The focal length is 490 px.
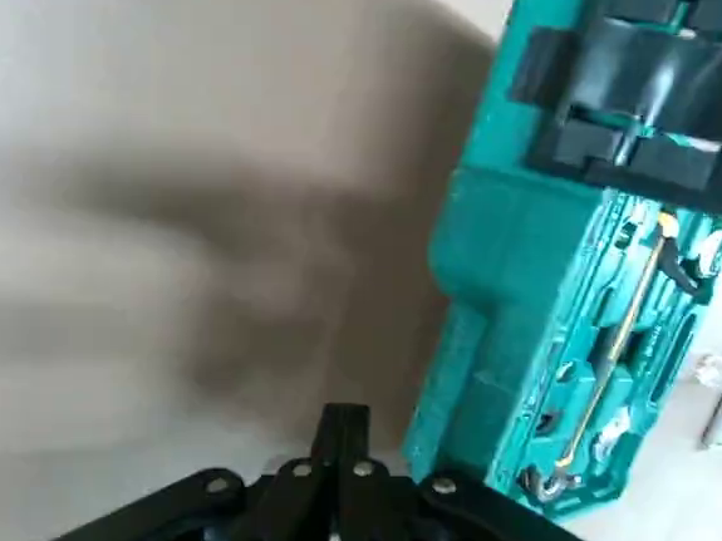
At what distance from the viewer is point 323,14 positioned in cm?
21.0

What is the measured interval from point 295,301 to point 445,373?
0.092 metres

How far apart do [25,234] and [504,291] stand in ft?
0.571

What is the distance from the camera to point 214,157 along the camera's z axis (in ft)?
0.676

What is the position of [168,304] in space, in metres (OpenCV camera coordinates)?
(-0.085, 0.015, 0.217)

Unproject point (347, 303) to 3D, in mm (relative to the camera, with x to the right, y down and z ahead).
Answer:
(-7, 18, 268)

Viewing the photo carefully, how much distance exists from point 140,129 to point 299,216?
3.06 inches

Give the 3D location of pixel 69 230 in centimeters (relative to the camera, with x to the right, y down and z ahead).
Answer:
(-11.1, -1.5, 18.7)

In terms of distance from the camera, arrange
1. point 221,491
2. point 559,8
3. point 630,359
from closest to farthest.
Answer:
1. point 221,491
2. point 559,8
3. point 630,359

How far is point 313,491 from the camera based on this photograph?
10.4 centimetres

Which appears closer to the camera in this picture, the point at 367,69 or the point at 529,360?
the point at 529,360

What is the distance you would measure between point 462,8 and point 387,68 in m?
0.055

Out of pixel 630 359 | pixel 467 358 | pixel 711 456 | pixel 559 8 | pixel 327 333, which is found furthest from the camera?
pixel 711 456

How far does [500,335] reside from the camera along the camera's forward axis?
0.171 metres

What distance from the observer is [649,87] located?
5.52 inches

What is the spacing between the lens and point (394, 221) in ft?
0.877

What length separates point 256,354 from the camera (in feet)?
0.814

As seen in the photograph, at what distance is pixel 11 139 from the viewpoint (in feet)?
0.554

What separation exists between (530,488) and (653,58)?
0.370m

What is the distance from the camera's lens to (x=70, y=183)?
18.2cm

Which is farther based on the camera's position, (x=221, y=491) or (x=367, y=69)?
(x=367, y=69)

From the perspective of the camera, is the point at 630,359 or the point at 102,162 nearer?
the point at 102,162

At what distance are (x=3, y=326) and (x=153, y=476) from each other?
0.336 ft
